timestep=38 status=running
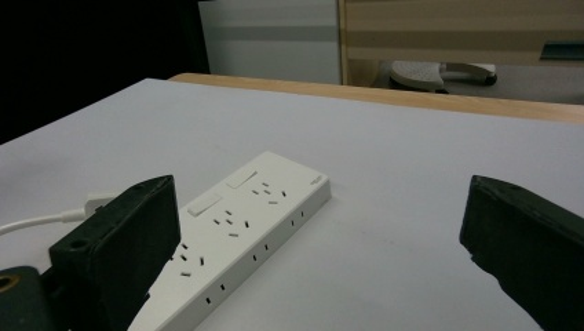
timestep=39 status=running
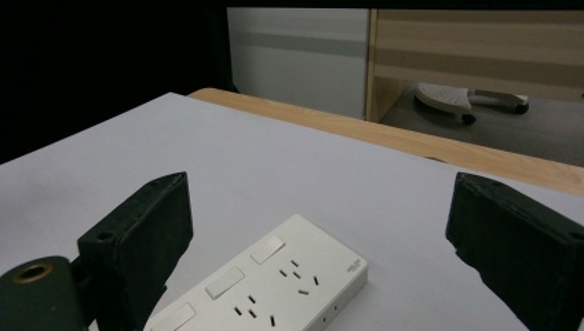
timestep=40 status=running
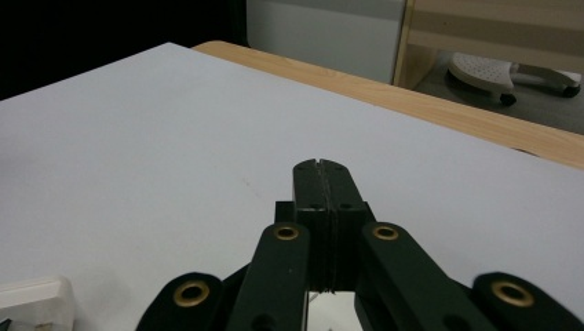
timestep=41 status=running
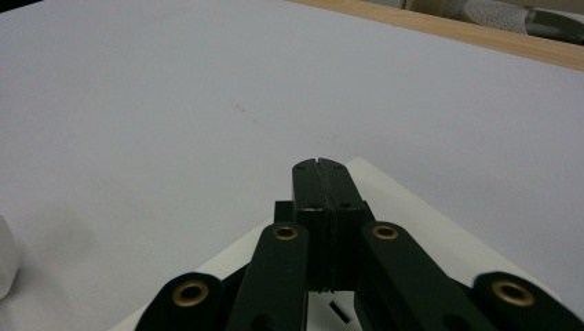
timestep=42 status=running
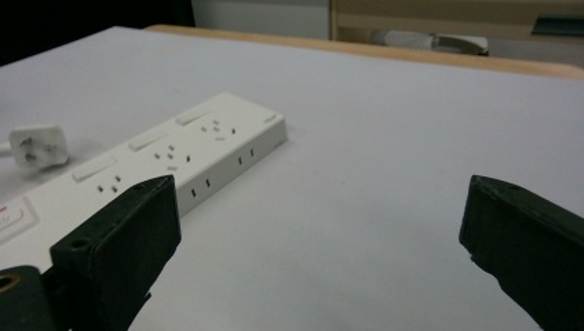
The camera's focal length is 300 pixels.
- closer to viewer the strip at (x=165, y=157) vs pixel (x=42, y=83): The strip at (x=165, y=157).
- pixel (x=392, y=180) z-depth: 218 mm.
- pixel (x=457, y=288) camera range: 154 mm.
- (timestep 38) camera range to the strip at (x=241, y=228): 236 mm.
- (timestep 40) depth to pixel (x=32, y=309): 144 mm.
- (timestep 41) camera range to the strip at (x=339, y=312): 84 mm.
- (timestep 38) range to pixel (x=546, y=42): 1125 mm.
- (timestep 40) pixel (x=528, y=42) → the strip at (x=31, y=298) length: 1426 mm.
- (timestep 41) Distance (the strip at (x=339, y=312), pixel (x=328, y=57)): 209 mm.
